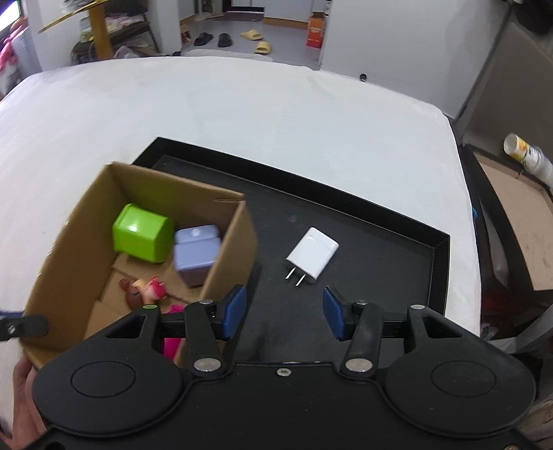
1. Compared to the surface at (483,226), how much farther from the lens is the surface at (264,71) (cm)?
around 14.5 cm
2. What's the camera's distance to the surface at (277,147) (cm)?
around 38.2 cm
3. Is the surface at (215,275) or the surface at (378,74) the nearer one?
the surface at (215,275)
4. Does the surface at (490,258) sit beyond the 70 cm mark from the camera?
no
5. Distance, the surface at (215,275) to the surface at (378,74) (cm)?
around 160.9 cm
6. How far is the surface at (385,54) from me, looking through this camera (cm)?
around 116.2 cm
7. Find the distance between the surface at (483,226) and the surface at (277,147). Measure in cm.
around 39.8 cm
